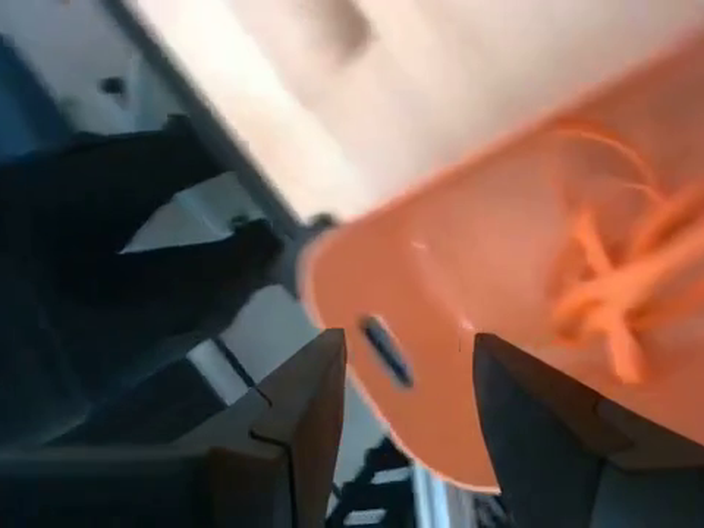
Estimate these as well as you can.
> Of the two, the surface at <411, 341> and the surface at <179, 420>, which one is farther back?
the surface at <179, 420>
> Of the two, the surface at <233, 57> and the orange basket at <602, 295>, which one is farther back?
the surface at <233, 57>
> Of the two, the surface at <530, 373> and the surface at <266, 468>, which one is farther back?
the surface at <530, 373>
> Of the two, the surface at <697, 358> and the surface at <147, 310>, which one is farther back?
the surface at <147, 310>
